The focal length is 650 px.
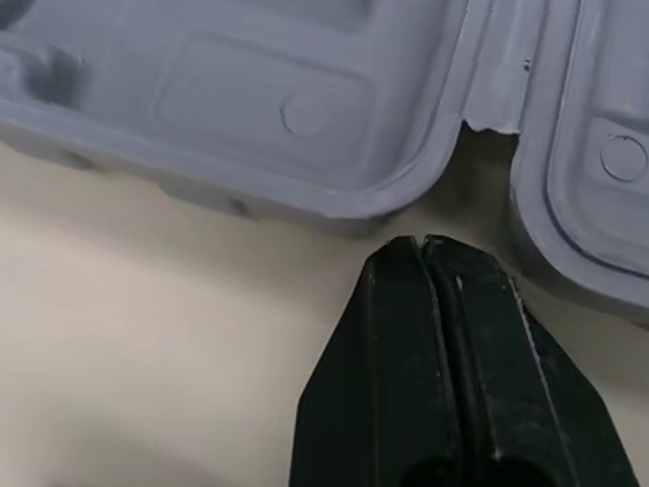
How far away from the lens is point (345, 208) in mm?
80

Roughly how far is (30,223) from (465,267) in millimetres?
67

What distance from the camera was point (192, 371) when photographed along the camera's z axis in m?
0.099

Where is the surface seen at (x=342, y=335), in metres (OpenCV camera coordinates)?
(0.002, 0.010, 0.074)

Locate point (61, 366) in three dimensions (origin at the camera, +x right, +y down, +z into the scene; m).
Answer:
(-0.039, 0.018, 0.100)

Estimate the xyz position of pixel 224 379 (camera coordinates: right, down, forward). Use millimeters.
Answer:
(-15, 20, 98)

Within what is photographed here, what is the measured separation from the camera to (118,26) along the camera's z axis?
102 mm

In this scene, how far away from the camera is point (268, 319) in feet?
0.323

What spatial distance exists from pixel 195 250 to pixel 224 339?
1.4cm

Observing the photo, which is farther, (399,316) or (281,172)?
(281,172)

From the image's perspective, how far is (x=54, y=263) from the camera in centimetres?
10.2

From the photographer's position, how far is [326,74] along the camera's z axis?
0.099m

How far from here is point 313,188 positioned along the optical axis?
0.082m

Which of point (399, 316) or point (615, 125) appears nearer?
point (399, 316)

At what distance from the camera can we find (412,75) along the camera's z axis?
0.096m

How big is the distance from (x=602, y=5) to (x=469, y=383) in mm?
62

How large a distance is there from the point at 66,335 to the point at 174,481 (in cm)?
2.7

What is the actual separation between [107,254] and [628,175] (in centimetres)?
8.0

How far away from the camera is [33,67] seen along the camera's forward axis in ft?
0.307
